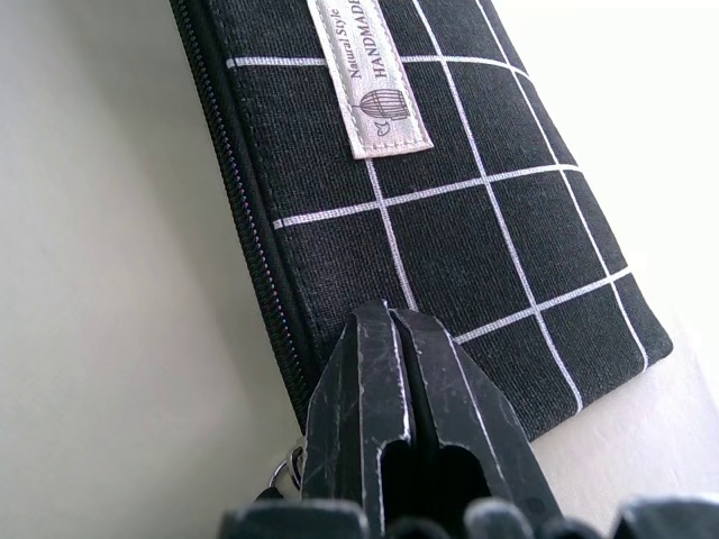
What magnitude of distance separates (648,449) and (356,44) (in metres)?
0.156

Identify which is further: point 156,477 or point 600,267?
point 600,267

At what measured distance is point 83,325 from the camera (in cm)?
9.3

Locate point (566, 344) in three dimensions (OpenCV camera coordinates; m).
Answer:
(0.060, 0.021, 0.123)

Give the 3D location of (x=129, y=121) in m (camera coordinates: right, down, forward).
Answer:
(-0.057, -0.038, 0.113)

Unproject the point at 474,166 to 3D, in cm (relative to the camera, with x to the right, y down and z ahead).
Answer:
(3.4, -2.9, 12.5)

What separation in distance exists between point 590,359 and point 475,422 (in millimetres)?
82

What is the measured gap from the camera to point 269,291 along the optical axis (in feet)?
0.303

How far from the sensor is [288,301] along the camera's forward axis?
91 mm

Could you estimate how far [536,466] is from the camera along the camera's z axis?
2.22 inches

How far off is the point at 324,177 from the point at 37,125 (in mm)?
69

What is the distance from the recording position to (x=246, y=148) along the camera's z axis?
98mm

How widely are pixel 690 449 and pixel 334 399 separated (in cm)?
15.2

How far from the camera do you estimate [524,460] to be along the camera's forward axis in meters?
0.057

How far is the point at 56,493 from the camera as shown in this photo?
8.2cm

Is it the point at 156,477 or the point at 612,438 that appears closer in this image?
the point at 156,477

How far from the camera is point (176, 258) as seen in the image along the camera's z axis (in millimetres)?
106

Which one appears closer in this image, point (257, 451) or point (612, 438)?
point (257, 451)

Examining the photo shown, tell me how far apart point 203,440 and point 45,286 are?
1.84 inches

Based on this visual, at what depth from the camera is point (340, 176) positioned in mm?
106
